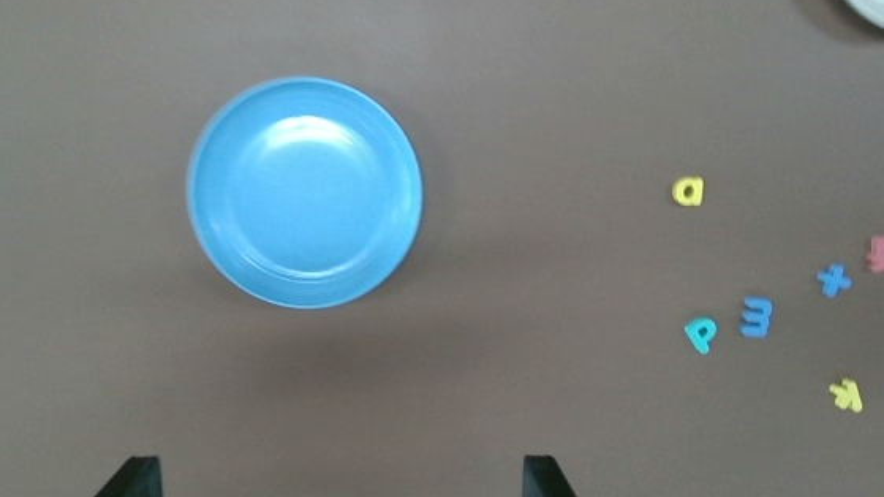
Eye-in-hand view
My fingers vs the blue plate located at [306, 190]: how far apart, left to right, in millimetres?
left by 58 mm
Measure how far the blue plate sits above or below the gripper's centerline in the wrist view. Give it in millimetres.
up by 71 mm
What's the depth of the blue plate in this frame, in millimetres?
537 mm
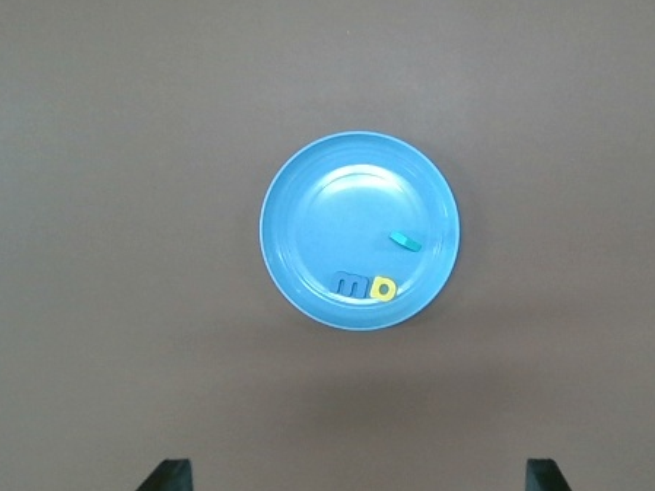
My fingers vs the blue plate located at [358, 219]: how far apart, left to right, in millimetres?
left by 30 mm
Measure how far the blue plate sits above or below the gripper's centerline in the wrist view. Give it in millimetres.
up by 66 mm
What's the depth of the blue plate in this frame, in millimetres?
573 mm
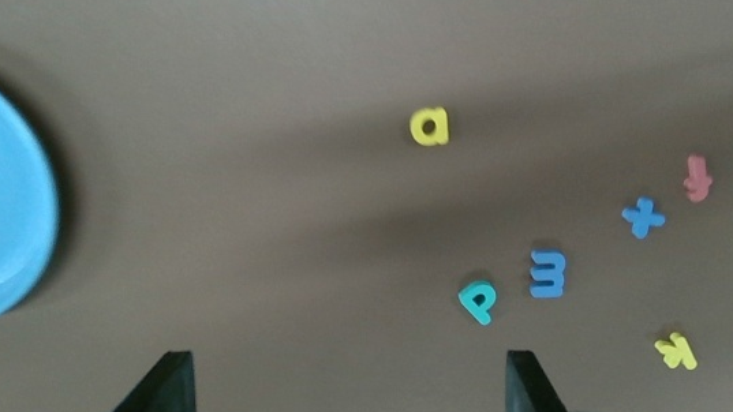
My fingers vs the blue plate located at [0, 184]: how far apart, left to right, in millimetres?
left by 248 mm
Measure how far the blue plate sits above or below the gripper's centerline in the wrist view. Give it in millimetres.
up by 31 mm
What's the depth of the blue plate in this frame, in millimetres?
351 mm
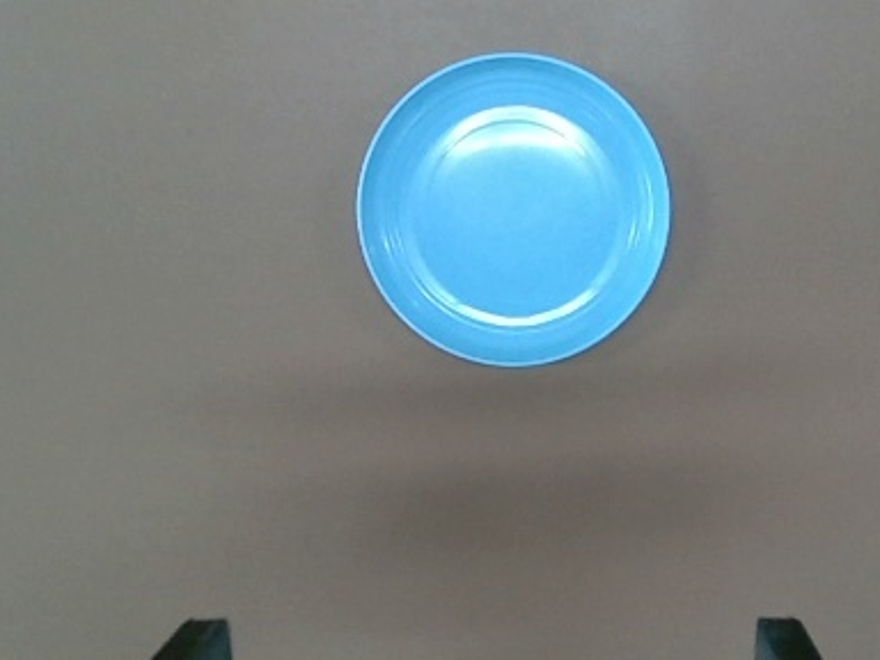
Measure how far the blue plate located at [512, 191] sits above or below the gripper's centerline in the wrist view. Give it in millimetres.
up by 98 mm
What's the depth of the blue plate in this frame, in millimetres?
575 mm
